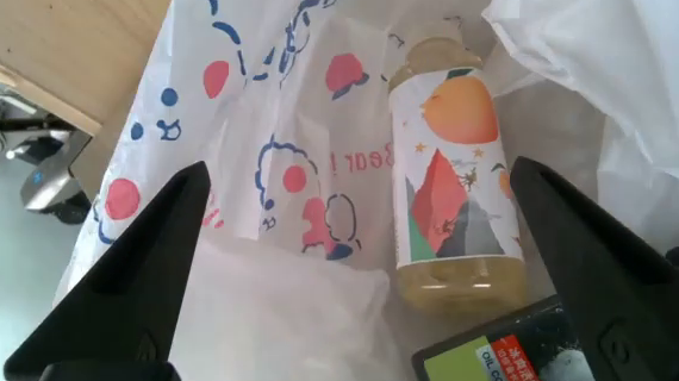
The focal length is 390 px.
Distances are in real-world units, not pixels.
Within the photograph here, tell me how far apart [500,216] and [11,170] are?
2.651m

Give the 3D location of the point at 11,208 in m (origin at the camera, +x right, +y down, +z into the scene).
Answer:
(-1.641, 0.093, 1.881)

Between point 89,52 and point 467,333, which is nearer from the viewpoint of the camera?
point 467,333

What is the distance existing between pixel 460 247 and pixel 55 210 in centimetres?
170.0

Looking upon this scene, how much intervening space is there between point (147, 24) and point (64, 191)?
1217mm

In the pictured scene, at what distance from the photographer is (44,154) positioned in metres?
1.477

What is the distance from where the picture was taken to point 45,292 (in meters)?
1.493

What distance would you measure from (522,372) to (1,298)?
212.6 centimetres

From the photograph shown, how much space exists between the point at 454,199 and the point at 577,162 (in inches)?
3.68

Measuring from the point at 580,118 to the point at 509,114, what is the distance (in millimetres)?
40

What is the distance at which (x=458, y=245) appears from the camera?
0.176 m

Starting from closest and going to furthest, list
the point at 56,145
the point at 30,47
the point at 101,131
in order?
the point at 30,47 < the point at 101,131 < the point at 56,145

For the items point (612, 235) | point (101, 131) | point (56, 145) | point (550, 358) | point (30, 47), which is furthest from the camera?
point (56, 145)

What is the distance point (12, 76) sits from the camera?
41.9 cm

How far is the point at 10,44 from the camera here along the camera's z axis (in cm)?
40.2

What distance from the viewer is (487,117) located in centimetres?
20.0

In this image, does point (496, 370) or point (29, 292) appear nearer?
point (496, 370)

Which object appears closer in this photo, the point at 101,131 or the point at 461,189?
the point at 461,189

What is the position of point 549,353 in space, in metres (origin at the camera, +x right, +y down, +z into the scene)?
(0.089, 0.069, 0.167)

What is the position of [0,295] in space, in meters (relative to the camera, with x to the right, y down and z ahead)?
(-1.459, 0.455, 1.615)

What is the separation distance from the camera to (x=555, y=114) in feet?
0.767

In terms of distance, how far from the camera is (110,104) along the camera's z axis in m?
0.492

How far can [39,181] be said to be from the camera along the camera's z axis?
4.565 ft
